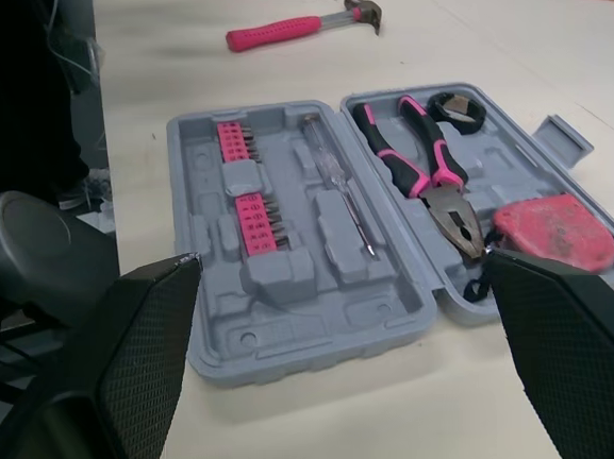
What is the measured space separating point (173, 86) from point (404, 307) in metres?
0.277

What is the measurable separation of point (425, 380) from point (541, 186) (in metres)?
0.159

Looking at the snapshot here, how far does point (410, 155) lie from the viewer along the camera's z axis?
0.295 metres

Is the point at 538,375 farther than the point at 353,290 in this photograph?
No

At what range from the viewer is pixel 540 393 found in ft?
0.261

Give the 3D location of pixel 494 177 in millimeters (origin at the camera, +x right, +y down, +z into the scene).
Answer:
(126, -35, 281)

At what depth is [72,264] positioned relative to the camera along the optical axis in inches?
13.87

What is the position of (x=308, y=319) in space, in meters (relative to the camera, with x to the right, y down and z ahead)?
(0.001, 0.044, 0.205)

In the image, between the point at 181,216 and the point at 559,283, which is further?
the point at 181,216

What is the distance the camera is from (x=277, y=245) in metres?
0.235

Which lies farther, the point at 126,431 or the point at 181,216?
the point at 181,216

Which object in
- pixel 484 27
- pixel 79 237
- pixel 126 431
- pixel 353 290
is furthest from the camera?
pixel 484 27

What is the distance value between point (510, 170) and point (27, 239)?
36.0 cm

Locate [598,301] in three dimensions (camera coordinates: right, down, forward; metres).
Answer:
(0.047, 0.011, 0.067)

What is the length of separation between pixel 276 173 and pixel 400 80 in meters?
0.183

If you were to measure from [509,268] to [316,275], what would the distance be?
0.140 m

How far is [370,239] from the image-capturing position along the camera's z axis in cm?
23.8

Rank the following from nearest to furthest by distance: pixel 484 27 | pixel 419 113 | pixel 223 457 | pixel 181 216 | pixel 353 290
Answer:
pixel 223 457 → pixel 353 290 → pixel 181 216 → pixel 419 113 → pixel 484 27

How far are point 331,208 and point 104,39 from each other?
32.8 cm

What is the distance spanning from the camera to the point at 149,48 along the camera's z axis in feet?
1.340

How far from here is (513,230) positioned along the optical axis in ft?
0.785

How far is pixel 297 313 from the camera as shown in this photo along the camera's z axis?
20.7cm

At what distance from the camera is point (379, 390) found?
0.634 ft
